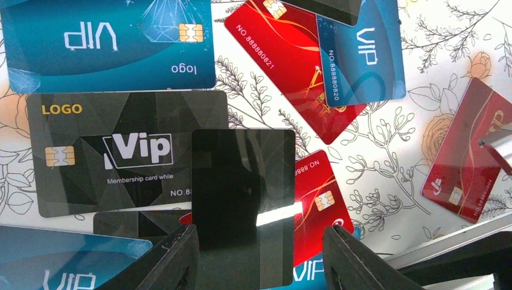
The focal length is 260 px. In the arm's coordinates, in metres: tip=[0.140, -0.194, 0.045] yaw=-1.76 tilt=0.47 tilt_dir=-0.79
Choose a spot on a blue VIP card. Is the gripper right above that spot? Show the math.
Blue VIP card: at (87, 45)
Where the gripper would land: (240, 207)
Gap right in the image ≈ -0.067 m
Gap up in the image ≈ 0.078 m
Image right, in the arm's axes = (cos(yaw), sin(yaw)) = (cos(-1.76), sin(-1.76)) = (-0.188, -0.982)
Image up, in the arm's axes = (-sin(yaw), cos(yaw)) = (0.982, -0.188)
Move = gap right × image right + gap up × image up = -0.067 × (-0.188, -0.982) + 0.078 × (0.982, -0.188) = (0.089, 0.051) m
Goal = tip + move = (0.140, -0.194) + (0.089, 0.051) = (0.229, -0.143) m
Distance to move = √(0.089² + 0.051²) = 0.103 m
Lined up (within 0.02 m)? 0.103 ≥ 0.02, so no
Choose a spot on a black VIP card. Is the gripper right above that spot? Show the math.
Black VIP card: at (111, 138)
Where the gripper would land: (240, 207)
Gap right in the image ≈ -0.059 m
Gap up in the image ≈ 0.037 m
Image right, in the arm's axes = (cos(yaw), sin(yaw)) = (cos(-1.76), sin(-1.76)) = (-0.188, -0.982)
Image up, in the arm's axes = (-sin(yaw), cos(yaw)) = (0.982, -0.188)
Move = gap right × image right + gap up × image up = -0.059 × (-0.188, -0.982) + 0.037 × (0.982, -0.188) = (0.047, 0.051) m
Goal = tip + move = (0.140, -0.194) + (0.047, 0.051) = (0.187, -0.143) m
Distance to move = √(0.047² + 0.051²) = 0.069 m
Lined up (within 0.02 m)? 0.069 ≥ 0.02, so no
